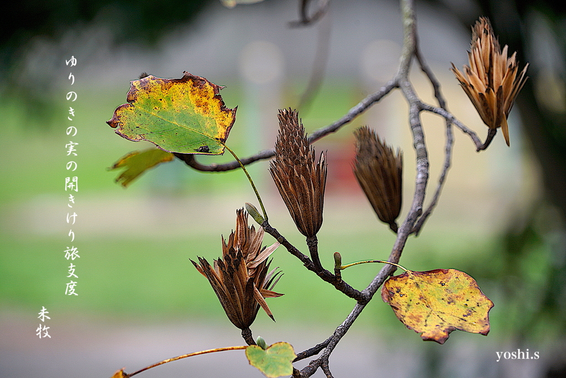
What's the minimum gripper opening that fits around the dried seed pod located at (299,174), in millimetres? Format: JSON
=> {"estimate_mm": 25}
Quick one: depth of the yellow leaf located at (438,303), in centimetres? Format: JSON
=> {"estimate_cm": 30.4}
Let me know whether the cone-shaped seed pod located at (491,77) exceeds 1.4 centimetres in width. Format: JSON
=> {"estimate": true}
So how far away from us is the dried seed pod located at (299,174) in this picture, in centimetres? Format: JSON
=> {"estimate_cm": 30.2}
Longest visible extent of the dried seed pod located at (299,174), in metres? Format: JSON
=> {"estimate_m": 0.061}
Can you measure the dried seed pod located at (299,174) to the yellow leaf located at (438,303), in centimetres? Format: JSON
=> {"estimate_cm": 8.9}
